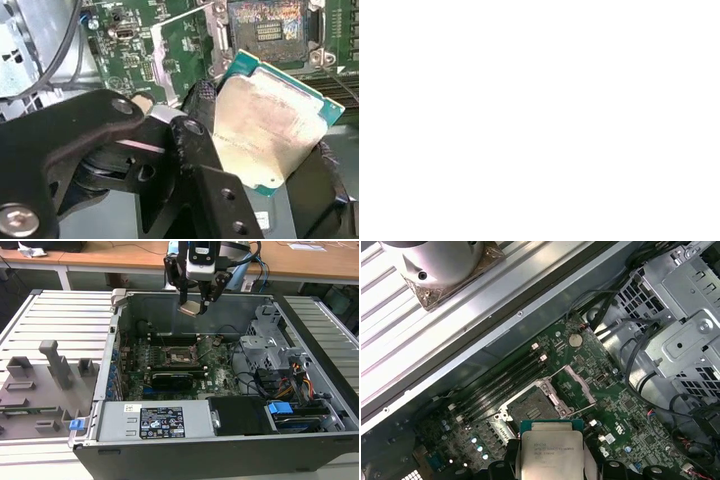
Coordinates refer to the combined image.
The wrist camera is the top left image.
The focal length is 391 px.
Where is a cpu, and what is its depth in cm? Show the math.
Location: (256, 114)
Endpoints: (215, 100), (308, 154)
Apparent size = √((308 − 215)² + (154 − 100)²) = 108 px
Physical size ≈ 4.1 cm
Distance = focal length × physical size ÷ apparent size = 391 × 4.1 ÷ 108 = 14.8 cm
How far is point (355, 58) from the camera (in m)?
0.304
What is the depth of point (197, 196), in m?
0.085
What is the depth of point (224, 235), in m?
0.074
